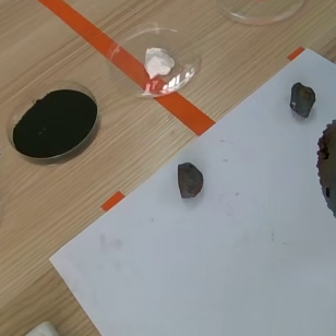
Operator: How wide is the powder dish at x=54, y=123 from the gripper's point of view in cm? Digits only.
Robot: 9.1
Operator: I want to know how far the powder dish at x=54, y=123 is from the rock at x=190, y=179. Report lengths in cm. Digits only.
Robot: 14.7
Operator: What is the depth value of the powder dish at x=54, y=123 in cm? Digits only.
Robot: 40.8
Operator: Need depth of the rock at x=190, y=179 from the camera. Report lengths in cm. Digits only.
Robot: 33.1
